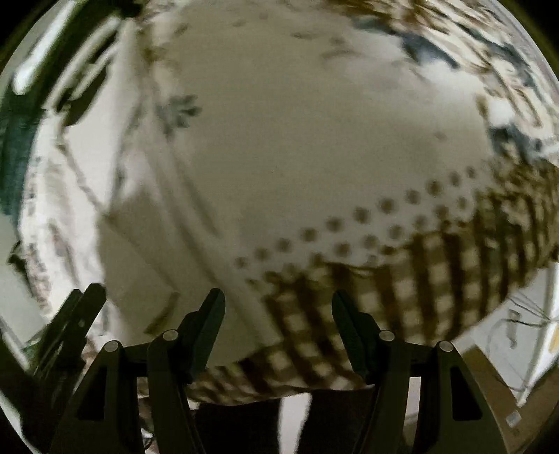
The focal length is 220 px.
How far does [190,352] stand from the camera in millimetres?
69

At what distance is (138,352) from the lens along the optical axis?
0.064 meters

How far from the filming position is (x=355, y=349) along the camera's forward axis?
7.1 centimetres

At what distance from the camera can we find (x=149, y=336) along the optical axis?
0.132m

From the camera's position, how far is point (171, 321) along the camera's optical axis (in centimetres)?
13.0

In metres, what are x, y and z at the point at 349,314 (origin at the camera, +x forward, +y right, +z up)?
(0.084, 0.030, -0.034)

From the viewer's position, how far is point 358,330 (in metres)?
0.074

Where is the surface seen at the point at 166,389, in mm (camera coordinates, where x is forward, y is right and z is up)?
(48, -36, -49)

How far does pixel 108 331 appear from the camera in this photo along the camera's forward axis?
0.443 ft

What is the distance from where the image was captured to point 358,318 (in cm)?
8.1

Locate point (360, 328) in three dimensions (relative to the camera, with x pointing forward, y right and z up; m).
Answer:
(0.076, 0.032, -0.037)

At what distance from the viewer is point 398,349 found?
6.0 cm
